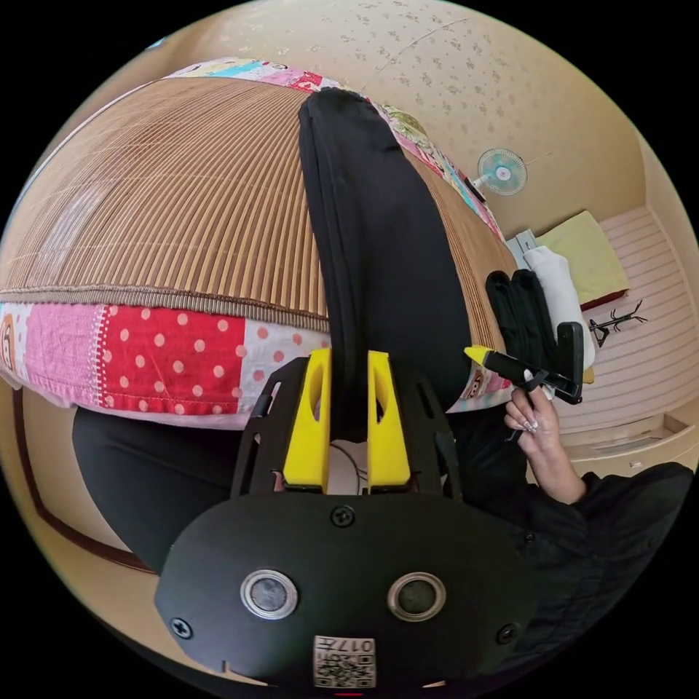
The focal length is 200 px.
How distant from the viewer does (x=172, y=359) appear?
116 millimetres

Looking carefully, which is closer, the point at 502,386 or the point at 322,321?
the point at 322,321

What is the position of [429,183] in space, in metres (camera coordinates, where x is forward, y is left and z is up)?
(0.534, -0.267, 0.604)

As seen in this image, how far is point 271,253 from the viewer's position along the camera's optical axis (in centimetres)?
16.8

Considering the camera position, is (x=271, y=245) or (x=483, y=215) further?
(x=483, y=215)

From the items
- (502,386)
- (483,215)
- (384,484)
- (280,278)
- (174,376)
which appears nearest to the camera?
(384,484)

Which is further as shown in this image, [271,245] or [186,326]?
[271,245]

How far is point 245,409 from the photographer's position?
160 mm

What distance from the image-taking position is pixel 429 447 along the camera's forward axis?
70mm

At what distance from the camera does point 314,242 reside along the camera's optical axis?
7.80 inches

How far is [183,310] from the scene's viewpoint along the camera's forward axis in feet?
0.393

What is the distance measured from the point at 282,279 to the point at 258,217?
7.9 centimetres

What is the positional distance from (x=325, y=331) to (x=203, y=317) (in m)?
0.104

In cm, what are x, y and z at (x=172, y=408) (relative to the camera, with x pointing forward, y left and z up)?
(12.1, 14.1, -4.1)

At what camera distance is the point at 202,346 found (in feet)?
0.425

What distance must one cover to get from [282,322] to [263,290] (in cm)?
3.2

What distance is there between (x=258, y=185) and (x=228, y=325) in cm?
17.7

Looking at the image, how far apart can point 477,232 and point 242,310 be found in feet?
3.085

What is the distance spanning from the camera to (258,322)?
6.06 inches

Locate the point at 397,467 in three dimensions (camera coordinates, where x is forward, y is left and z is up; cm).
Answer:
(6.4, -1.5, -3.8)

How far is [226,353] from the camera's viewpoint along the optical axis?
14.1 centimetres

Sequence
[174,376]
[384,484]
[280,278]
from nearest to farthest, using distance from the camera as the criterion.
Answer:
[384,484] < [174,376] < [280,278]

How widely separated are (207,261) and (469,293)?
1.656ft
